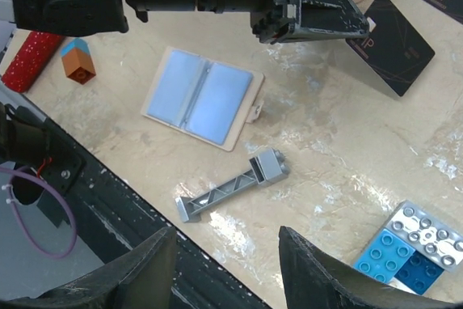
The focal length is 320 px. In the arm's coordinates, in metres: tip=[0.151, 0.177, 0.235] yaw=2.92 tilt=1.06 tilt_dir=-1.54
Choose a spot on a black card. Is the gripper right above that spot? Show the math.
Black card: at (395, 49)
Where the gripper would land: (309, 237)
Offset right in the picture ≈ 0.095 m
Offset up in the picture ≈ 0.178 m
Picture right, in the arm's axes = (cos(yaw), sin(yaw)) = (cos(2.92), sin(2.92)) = (-0.976, 0.220)
Picture up, in the arm's axes = (-sin(yaw), cos(yaw)) = (-0.220, -0.976)
Move = offset right · picture right + offset up · picture up = 0.095 · (-0.976, 0.220) + 0.178 · (-0.220, -0.976) = (-0.132, -0.153) m
New position = tip + move = (0.151, 0.177) + (-0.132, -0.153) = (0.019, 0.024) m
Length of the move = √((-0.132)² + (-0.153)²) = 0.202 m
Lined up (within 0.02 m)? 0.202 ≥ 0.02, so no
